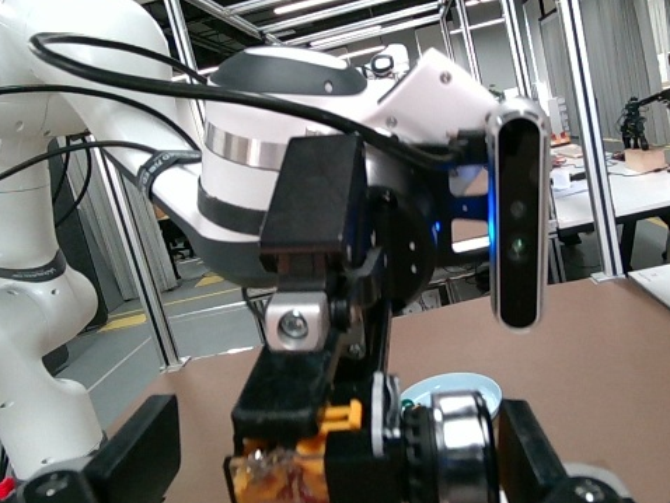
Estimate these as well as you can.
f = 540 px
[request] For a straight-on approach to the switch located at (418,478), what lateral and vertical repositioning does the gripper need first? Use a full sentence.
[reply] Relative to where the gripper currently aims, the switch located at (418,478) lies 2.0 cm right and 0.4 cm down.
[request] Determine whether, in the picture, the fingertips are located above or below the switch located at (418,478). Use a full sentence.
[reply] The fingertips appear above the switch located at (418,478) in the picture.
